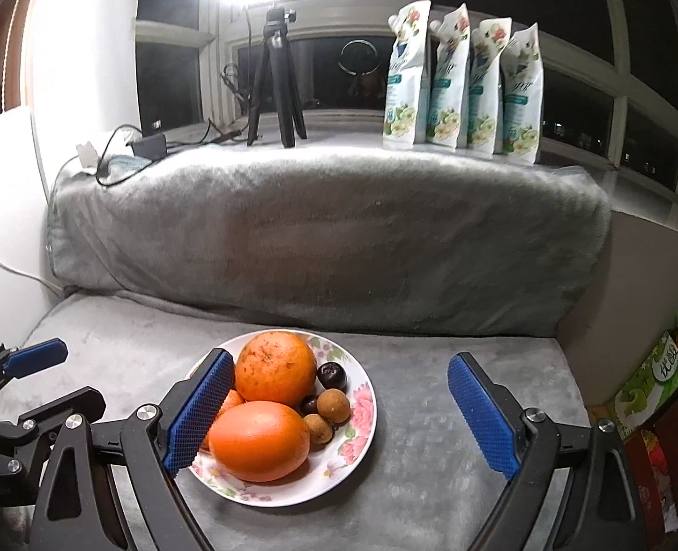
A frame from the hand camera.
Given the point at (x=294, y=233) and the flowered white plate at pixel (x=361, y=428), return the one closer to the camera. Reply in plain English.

In the depth comparison of the point at (x=294, y=233) and the flowered white plate at pixel (x=361, y=428), the closer one is the flowered white plate at pixel (x=361, y=428).

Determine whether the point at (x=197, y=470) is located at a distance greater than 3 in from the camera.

Yes

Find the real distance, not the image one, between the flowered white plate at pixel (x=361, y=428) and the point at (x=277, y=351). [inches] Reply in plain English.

The 3D distance between the flowered white plate at pixel (x=361, y=428) and the point at (x=277, y=351) comes to 3.7 in.

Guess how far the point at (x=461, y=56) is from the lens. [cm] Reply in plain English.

In this image, the depth of the point at (x=461, y=56) is roughly 28.4 cm.

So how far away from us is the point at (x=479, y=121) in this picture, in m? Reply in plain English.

The z-distance from the camera to the point at (x=479, y=121) is 0.345 m.

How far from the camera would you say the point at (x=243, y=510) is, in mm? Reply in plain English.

Measured from the camera, the point at (x=243, y=510) is 161 mm away.

